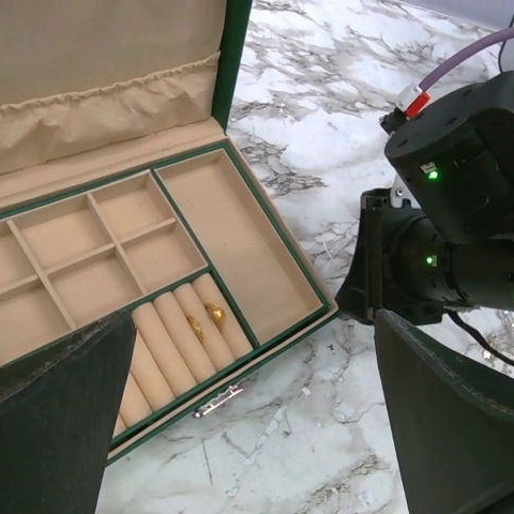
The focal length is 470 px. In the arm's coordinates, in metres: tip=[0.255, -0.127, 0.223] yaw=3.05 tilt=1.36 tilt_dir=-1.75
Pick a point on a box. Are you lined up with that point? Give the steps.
Box: pixel (26, 112)
Going straight down, the gripper lands at: (162, 402)
Offset right in the image ≈ -0.103 m
Offset up in the image ≈ 0.148 m
Image right, in the arm's axes = (cos(yaw), sin(yaw)) = (cos(3.05), sin(3.05)) = (-0.996, 0.091)
Image up, in the arm's axes = (-sin(yaw), cos(yaw)) = (-0.091, -0.996)
Move = offset right * image right + offset up * image up = -0.103 * (-0.996, 0.091) + 0.148 * (-0.091, -0.996) = (0.089, -0.157) m
Target = tip + move = (0.255, -0.127) + (0.089, -0.157) = (0.344, -0.284) m
Distance to move = sqrt(0.089^2 + (-0.157)^2) = 0.180 m
Lined up (within 0.02 m)? 0.180 >= 0.02, so no
